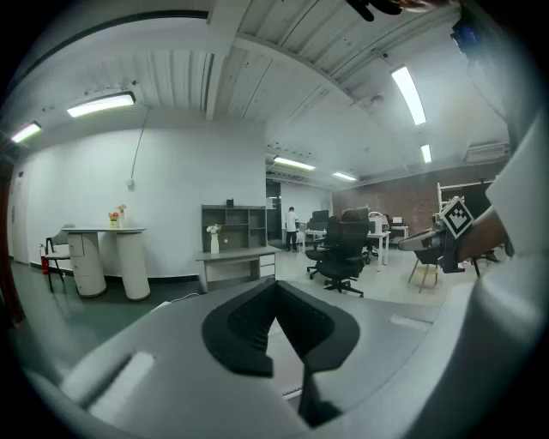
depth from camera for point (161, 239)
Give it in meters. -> 1.35 m
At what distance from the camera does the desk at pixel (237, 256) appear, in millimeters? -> 1369 mm
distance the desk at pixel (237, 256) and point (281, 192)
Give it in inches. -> 167 in
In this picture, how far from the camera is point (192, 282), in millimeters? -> 1462 mm
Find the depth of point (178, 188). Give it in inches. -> 58 in
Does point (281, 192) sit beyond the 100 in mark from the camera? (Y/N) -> Y
